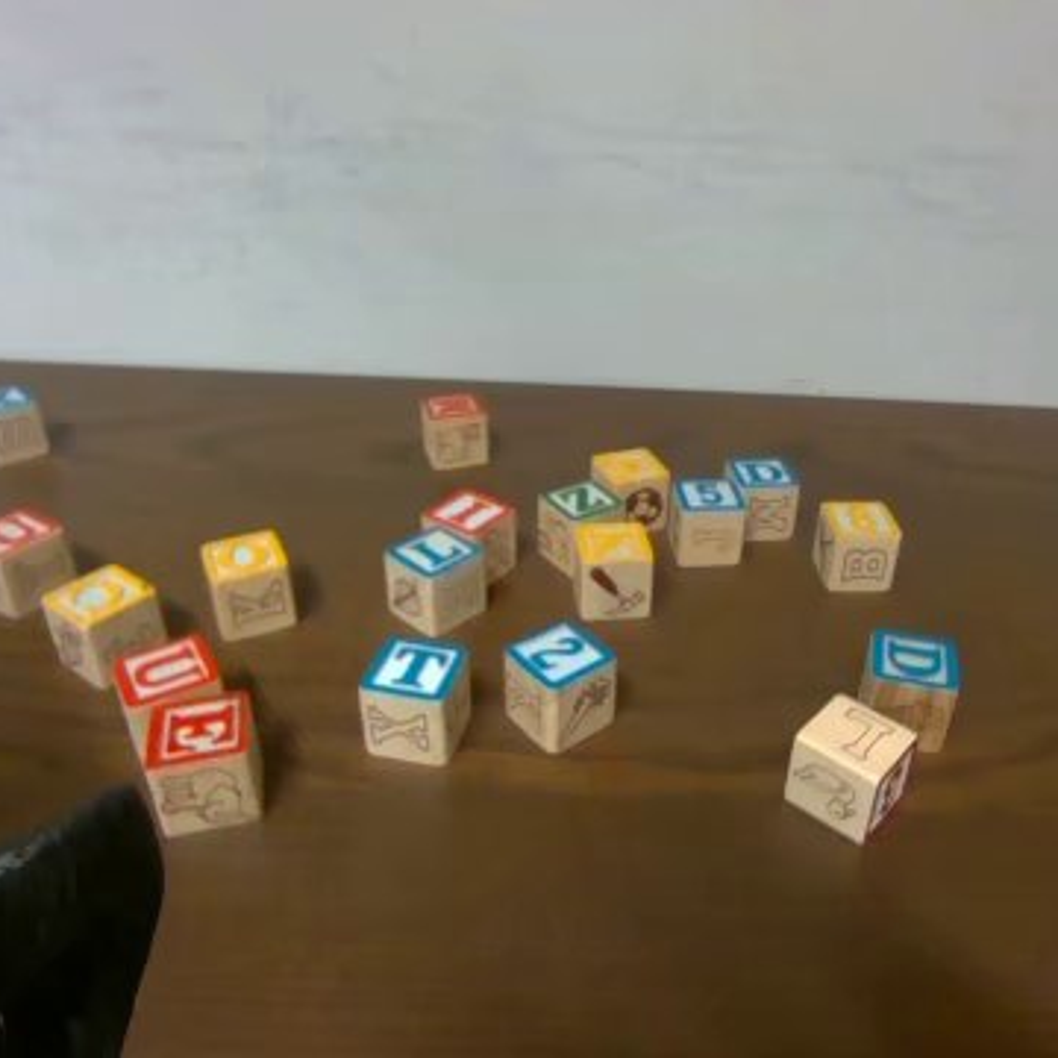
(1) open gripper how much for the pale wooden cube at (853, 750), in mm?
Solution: ~37mm.
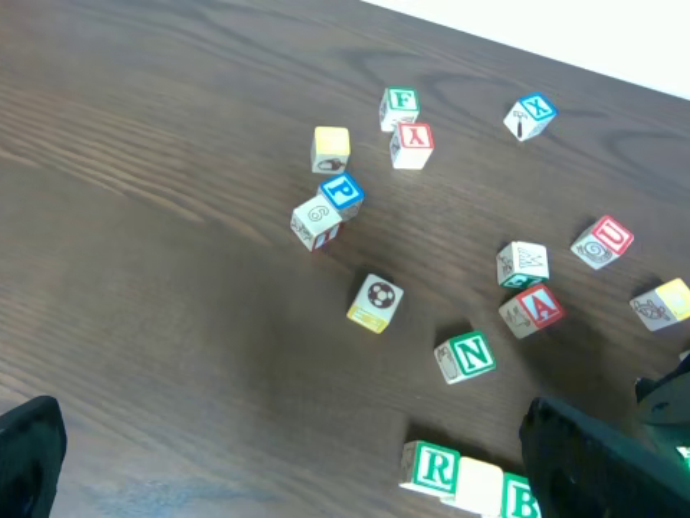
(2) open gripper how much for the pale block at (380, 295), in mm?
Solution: ~29mm.
